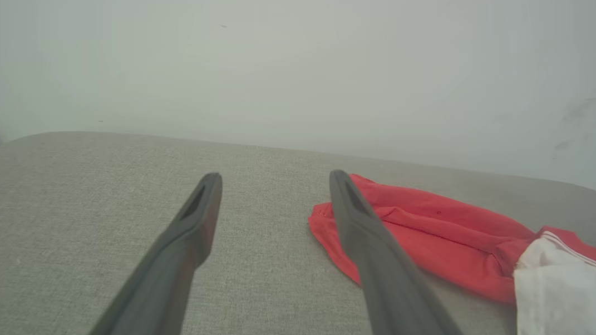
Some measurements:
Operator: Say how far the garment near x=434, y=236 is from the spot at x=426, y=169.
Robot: Approximately 8.5 inches.
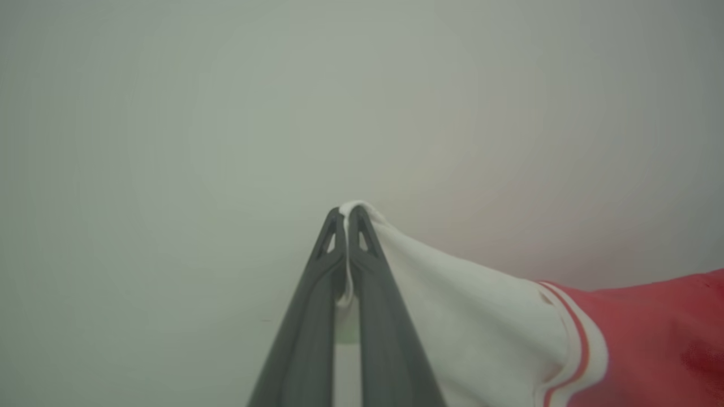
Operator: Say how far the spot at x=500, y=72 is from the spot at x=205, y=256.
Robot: Approximately 14.4 inches.
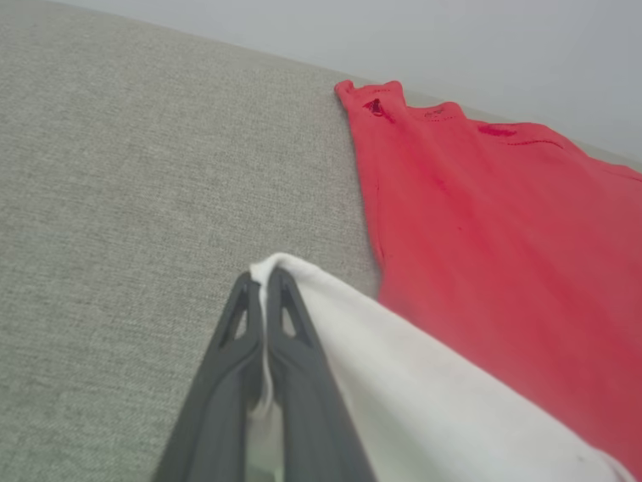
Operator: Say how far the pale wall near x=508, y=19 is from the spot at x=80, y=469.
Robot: Approximately 22.3 inches.
